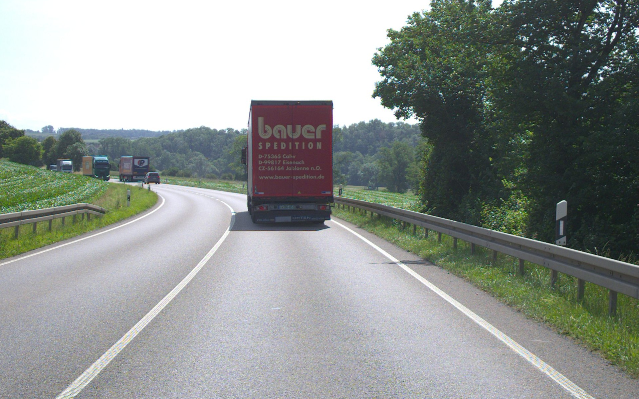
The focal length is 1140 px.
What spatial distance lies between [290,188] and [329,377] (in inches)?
1027

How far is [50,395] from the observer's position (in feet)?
26.4

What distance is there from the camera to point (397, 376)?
29.5ft

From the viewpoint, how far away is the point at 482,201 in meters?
34.2

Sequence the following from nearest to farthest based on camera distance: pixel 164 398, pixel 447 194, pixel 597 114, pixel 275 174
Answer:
pixel 164 398 < pixel 597 114 < pixel 275 174 < pixel 447 194

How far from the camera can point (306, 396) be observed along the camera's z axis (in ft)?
26.1

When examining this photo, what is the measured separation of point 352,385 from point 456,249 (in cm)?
1405

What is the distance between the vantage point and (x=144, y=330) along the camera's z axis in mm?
11449

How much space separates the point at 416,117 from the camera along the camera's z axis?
3994 centimetres

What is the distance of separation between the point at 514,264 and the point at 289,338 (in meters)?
7.79

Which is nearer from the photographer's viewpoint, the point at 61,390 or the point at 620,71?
the point at 61,390

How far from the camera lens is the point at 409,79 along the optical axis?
129 ft

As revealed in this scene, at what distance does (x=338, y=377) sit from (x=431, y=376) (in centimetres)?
79

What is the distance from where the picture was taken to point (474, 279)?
57.5ft

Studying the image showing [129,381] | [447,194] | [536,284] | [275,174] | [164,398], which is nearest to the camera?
[164,398]

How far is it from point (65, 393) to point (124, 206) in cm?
3564

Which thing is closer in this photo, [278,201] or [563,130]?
[563,130]

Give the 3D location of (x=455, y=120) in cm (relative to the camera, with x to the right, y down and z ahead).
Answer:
(439, -238, 3636)

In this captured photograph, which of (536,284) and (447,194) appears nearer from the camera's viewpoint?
(536,284)

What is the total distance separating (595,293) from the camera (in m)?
13.1

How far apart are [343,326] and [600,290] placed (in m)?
3.14

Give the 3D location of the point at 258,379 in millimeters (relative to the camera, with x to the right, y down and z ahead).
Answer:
(-446, 1395, 8700)

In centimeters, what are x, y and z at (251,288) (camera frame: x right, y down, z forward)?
(-92, 129, 1586)
